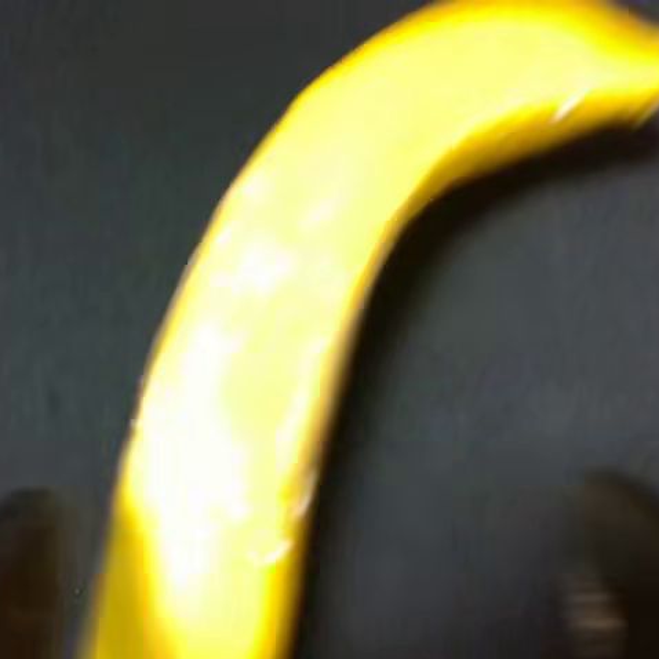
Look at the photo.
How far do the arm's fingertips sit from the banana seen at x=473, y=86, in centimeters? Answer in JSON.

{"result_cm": 9.1}

